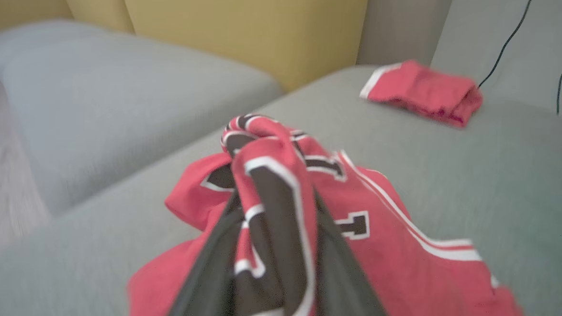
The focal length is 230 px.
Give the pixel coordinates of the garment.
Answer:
(389, 249)

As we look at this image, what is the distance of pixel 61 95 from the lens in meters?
0.497

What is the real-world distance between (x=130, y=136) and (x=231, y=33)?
512mm

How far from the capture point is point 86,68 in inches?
23.39

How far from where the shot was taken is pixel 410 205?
0.705 feet

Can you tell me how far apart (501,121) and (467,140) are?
3.87 inches

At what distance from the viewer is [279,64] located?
690 mm

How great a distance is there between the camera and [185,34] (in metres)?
0.928

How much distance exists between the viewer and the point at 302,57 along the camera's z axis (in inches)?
25.46

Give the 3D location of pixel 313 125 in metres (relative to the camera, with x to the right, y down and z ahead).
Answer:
(0.044, -0.043, 0.317)

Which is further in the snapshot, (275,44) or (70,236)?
(275,44)

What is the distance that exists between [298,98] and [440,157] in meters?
0.218

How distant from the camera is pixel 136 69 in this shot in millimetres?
561

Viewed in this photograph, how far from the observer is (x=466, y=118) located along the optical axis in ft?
1.066

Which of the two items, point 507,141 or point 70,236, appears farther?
point 507,141

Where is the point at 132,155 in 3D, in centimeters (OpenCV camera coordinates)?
(-26.2, -0.5, 40.4)

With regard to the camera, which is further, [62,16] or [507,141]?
[62,16]

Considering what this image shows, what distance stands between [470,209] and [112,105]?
0.576 m
